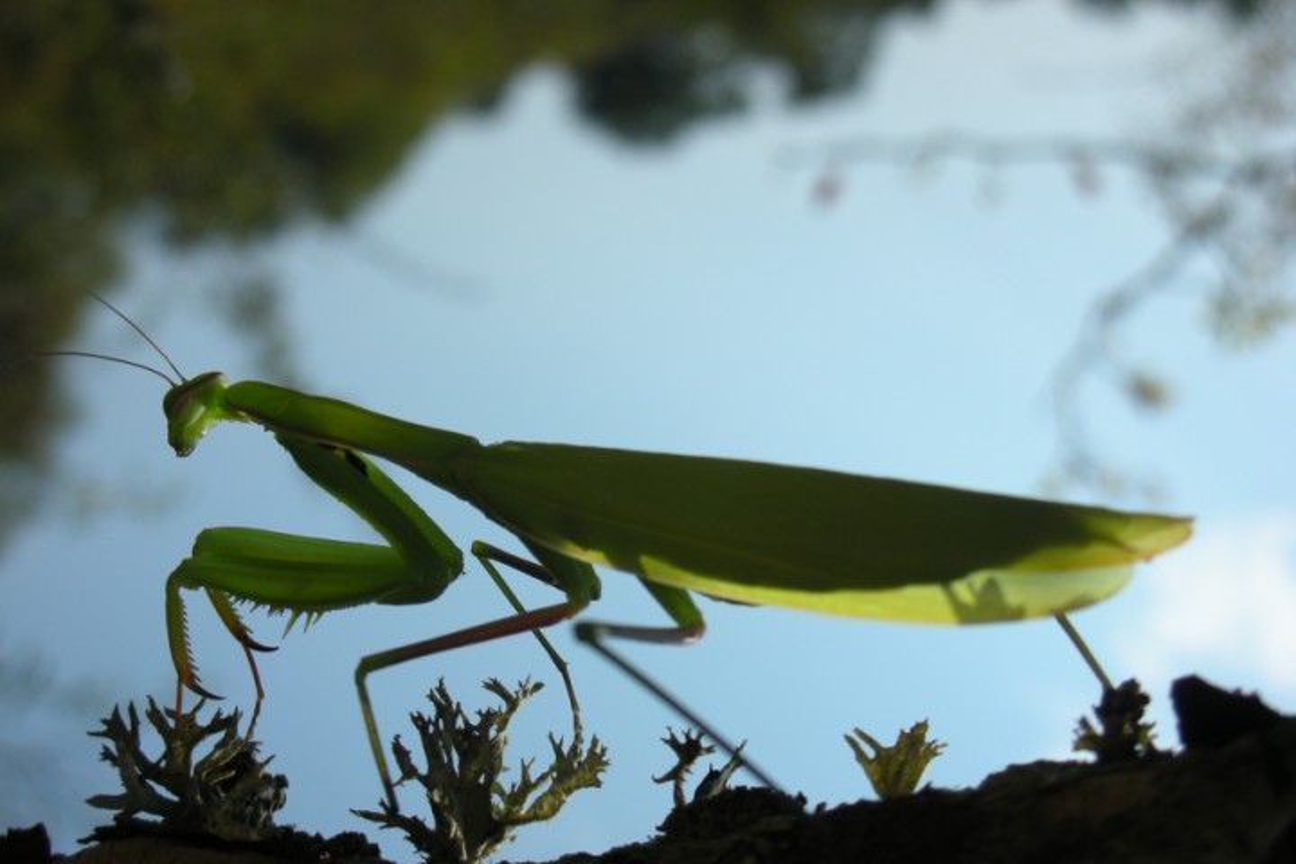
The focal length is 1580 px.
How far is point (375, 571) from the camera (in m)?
0.113
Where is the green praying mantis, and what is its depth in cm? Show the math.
Pixel: (623, 535)
Opposite edges: (200, 535), (1172, 544)
Apparent size = sqrt((1172 - 200)^2 + (544 - 535)^2) = 972 px
Real size ≈ 6.4 cm
Depth = focal length * real size / apparent size = 1580 * 6.4 / 972 = 10.4 cm
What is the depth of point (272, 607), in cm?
11.2
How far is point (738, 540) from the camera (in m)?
0.101
